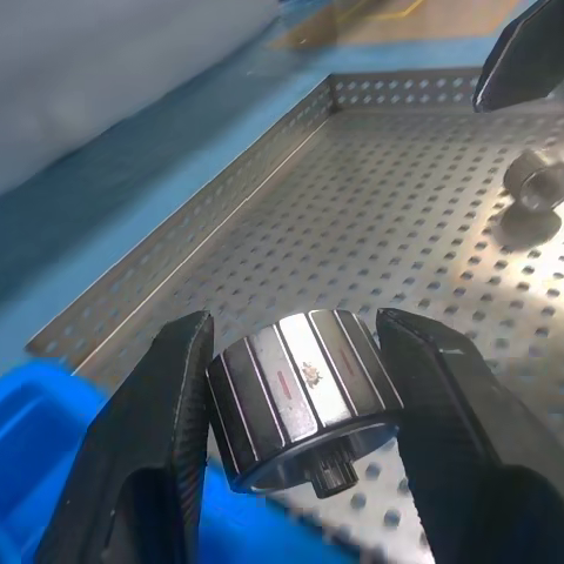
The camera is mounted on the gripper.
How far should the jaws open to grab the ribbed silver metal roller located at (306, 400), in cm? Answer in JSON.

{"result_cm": 3.5}

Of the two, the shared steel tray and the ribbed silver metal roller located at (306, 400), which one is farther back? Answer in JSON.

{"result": "shared steel tray"}

